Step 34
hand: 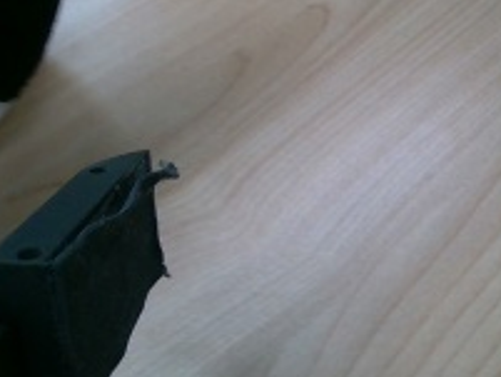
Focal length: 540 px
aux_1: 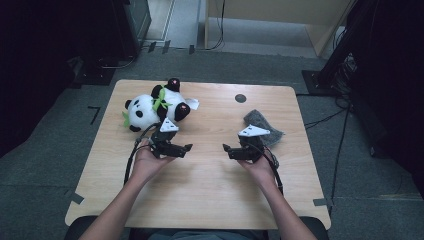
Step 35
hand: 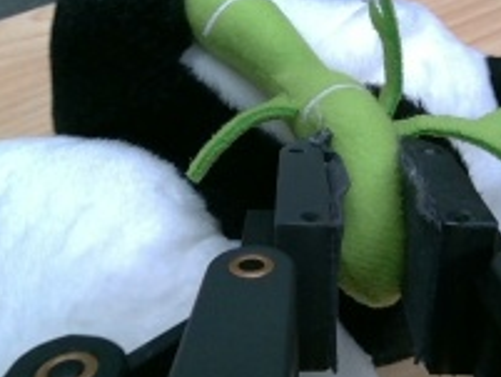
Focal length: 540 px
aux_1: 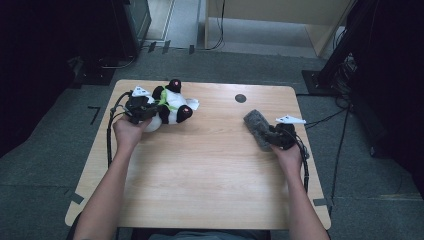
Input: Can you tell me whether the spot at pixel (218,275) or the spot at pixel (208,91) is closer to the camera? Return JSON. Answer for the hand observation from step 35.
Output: {"answer": "spot at pixel (218,275)"}
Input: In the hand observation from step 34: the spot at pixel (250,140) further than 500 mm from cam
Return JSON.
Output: {"answer": false}
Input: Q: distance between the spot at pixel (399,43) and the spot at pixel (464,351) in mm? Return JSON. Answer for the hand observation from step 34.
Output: {"answer_mm": 119}
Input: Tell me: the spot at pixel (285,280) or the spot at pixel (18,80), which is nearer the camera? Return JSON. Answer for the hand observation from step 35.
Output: {"answer": "spot at pixel (285,280)"}
